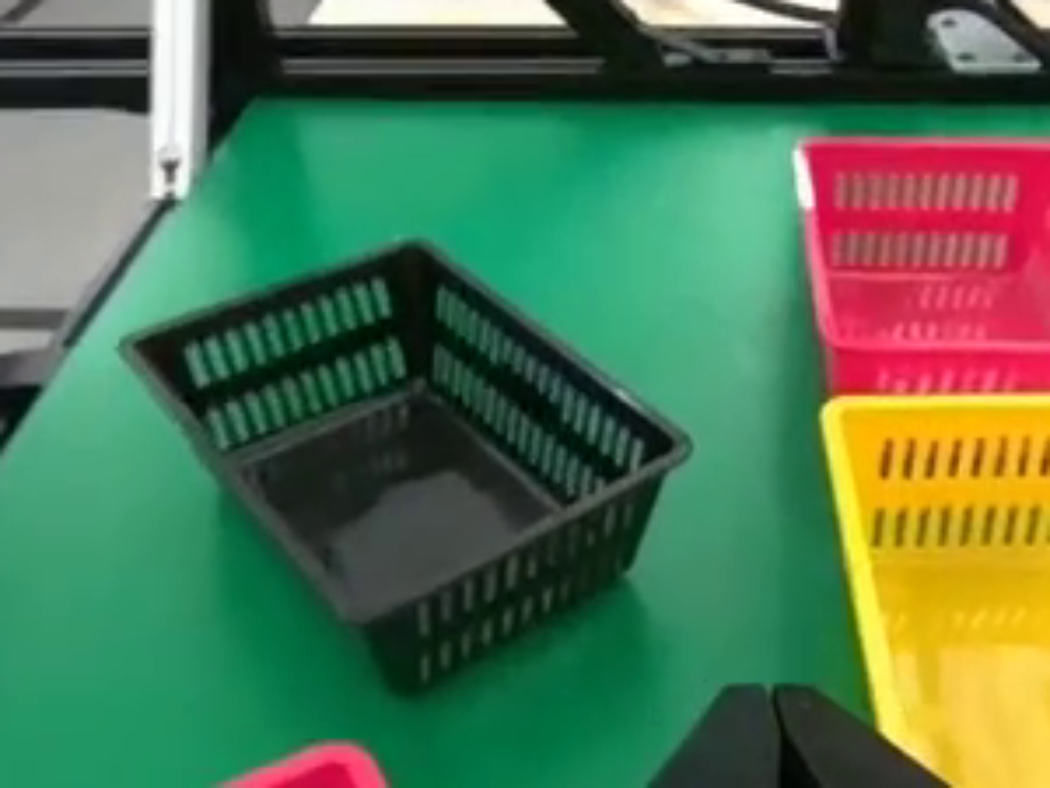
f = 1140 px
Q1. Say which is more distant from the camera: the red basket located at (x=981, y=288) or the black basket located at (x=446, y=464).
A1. red basket

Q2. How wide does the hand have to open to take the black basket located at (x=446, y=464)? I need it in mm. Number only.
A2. 106

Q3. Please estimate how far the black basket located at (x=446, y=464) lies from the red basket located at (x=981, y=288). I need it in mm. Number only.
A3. 232

